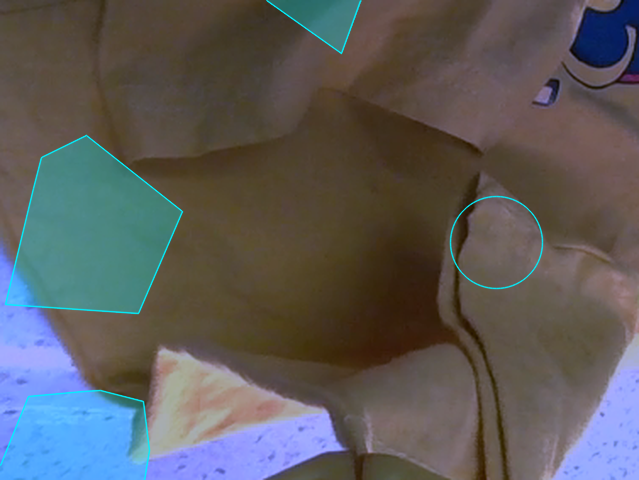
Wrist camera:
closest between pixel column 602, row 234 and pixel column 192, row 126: Pixel column 192, row 126.
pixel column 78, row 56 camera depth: 0.196 m.
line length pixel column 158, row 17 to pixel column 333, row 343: 0.127 m.
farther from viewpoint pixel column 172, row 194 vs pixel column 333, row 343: Pixel column 333, row 343.
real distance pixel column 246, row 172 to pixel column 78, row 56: 0.061 m.
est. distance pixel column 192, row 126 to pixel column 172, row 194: 0.027 m.
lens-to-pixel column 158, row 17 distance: 0.199 m.
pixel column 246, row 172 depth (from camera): 0.220 m.
